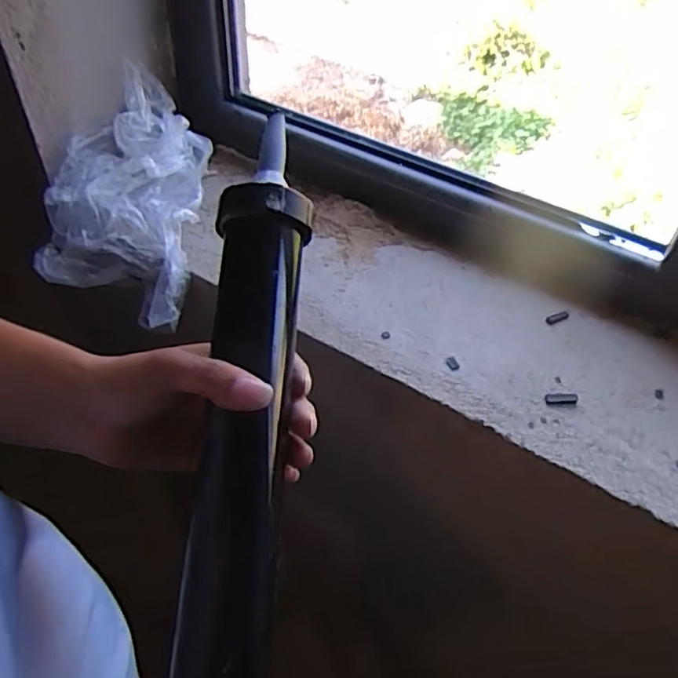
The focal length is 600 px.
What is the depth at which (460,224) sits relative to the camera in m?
0.719

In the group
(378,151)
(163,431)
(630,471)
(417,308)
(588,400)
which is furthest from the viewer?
(378,151)

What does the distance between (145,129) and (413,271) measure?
375 millimetres

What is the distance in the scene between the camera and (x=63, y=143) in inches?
27.84

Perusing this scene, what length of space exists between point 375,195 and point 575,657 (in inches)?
33.02

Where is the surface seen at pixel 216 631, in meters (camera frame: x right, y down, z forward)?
(-0.064, 0.154, 0.317)

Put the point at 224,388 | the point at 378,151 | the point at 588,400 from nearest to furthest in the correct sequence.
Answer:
1. the point at 224,388
2. the point at 588,400
3. the point at 378,151

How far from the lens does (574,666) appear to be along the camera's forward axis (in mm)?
1015

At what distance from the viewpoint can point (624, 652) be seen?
0.988 meters

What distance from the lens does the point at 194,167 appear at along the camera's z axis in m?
0.760

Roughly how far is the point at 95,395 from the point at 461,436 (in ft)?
1.377

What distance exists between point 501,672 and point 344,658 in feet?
1.088

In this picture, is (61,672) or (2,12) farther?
(2,12)

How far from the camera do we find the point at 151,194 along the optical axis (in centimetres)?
74.0

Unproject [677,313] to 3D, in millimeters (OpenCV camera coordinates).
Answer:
(348, -26, 617)

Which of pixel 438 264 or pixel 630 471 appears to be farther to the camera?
pixel 438 264

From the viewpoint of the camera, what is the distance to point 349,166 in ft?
2.467

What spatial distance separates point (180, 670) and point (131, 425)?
137 mm

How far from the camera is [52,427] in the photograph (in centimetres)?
38.0

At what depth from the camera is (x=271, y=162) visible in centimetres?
41.0

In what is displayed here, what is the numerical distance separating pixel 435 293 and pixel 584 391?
0.189 meters

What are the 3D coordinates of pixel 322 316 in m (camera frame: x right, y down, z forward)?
(-0.017, -0.024, 0.636)
